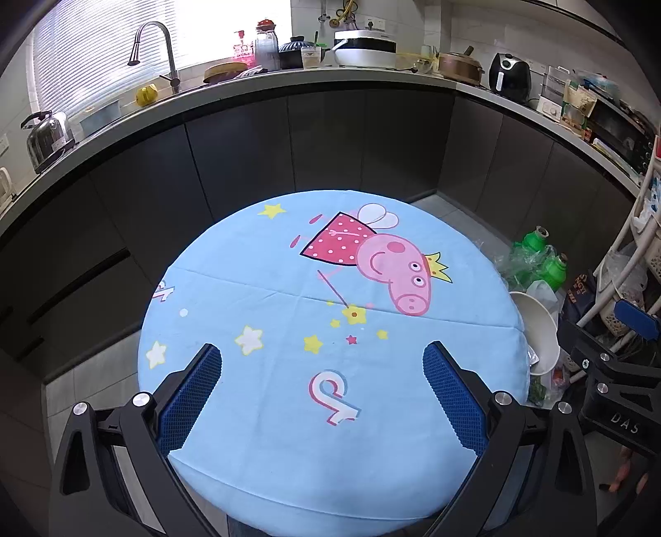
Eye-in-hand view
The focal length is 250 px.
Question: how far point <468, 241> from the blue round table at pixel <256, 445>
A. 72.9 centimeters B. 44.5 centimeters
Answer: B

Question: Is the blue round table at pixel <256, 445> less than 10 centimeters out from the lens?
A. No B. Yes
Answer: A

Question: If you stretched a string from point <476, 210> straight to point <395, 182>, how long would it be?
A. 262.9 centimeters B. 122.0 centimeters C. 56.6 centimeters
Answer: C

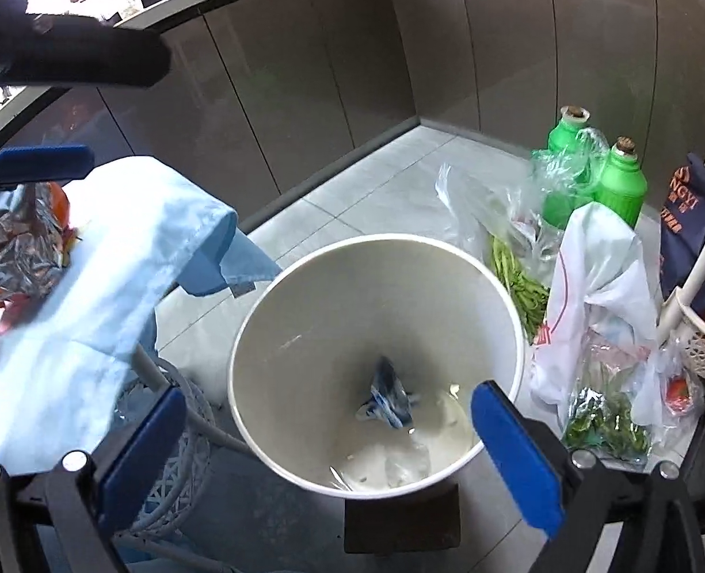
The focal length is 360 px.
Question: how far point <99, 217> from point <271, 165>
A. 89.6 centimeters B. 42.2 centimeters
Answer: A

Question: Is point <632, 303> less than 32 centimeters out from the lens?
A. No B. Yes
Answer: A

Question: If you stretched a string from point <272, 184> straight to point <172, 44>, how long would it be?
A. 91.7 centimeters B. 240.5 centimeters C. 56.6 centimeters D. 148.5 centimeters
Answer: C

